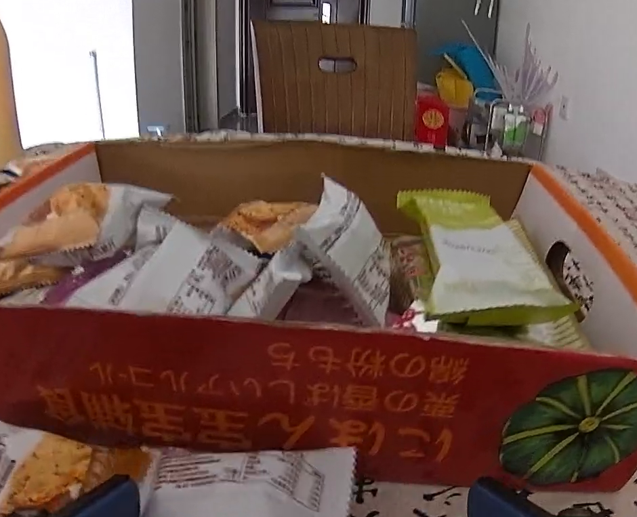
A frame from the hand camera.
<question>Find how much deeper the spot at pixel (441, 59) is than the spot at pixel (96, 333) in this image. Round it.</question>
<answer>260 centimeters.</answer>
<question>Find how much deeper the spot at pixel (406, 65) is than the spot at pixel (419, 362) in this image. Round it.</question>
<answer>103 centimeters.</answer>
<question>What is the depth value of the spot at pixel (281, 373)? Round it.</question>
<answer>15 centimeters.</answer>
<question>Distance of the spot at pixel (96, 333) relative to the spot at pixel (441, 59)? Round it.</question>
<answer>297 centimeters.</answer>
